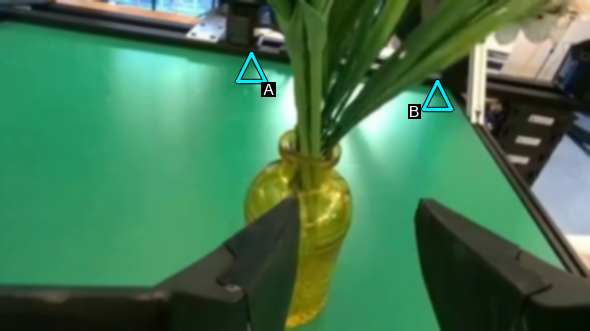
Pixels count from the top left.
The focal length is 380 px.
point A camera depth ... 0.630 m.
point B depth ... 0.675 m.
